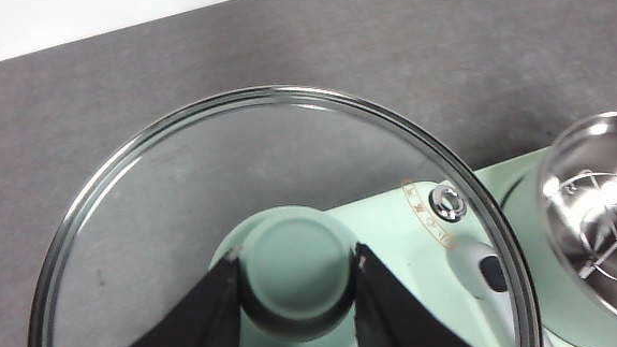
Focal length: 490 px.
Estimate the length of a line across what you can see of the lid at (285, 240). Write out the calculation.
Real span ~ 15.0 cm
Edge pixels: (52, 244), (512, 237)
Span in the image = sqrt((512 - 52)**2 + (244 - 237)**2) = 460 px
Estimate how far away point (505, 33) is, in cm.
55.4
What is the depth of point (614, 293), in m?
0.349
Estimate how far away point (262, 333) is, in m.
0.120
